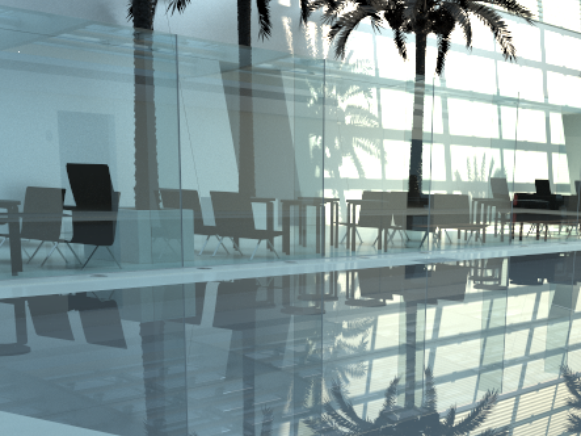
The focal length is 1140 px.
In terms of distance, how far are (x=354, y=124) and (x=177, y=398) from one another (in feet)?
36.5

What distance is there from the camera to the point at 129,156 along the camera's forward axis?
46.0 feet

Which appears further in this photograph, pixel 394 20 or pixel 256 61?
pixel 394 20

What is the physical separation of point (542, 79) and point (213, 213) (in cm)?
2362

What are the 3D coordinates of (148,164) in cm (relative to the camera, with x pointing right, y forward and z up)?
(-162, 1425, 56)

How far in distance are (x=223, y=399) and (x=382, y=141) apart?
1169 cm

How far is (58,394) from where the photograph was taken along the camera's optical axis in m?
6.70

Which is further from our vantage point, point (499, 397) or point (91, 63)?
point (91, 63)

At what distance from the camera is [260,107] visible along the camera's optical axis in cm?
1577

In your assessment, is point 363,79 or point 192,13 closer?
point 363,79

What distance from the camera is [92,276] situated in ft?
43.7

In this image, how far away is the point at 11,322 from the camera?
9.71m

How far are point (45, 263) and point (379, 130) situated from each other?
256 inches

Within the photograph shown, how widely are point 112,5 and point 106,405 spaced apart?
57.2ft

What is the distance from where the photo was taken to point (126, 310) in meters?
10.7

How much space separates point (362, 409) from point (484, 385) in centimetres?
116

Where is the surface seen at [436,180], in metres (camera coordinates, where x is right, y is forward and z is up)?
(2.35, 19.22, 0.60)

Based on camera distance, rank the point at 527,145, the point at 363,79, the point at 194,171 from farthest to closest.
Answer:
1. the point at 527,145
2. the point at 363,79
3. the point at 194,171

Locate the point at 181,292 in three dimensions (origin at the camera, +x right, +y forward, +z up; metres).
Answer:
(-1.13, 12.34, -0.77)

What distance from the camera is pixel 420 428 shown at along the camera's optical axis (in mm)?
5916

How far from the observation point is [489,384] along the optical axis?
727 cm

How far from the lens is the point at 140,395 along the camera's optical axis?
6.70 m

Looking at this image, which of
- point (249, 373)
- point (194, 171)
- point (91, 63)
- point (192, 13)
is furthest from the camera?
point (192, 13)
